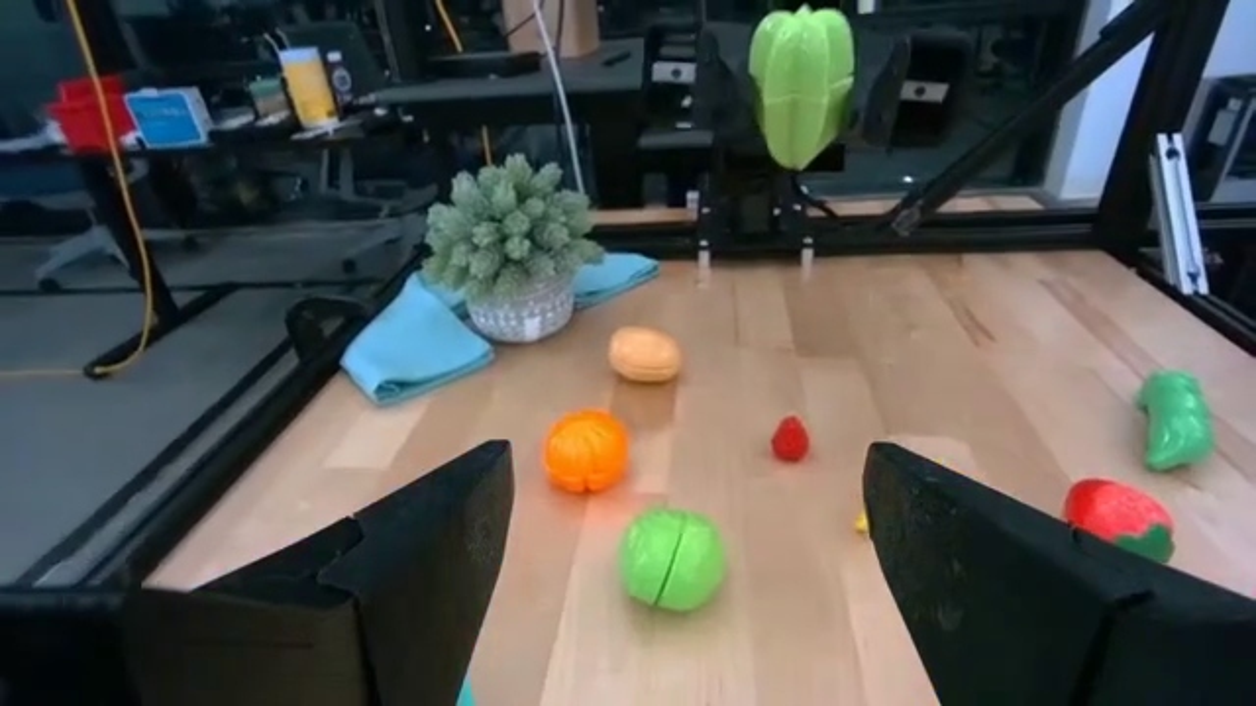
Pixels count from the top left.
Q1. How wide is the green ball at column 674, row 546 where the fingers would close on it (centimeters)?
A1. Looks like 5 centimeters.

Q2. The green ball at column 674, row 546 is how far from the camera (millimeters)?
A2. Around 294 millimeters.

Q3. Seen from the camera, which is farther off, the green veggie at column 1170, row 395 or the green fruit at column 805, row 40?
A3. That would be the green veggie.

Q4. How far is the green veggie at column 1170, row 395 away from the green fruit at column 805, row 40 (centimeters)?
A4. It's about 31 centimeters.

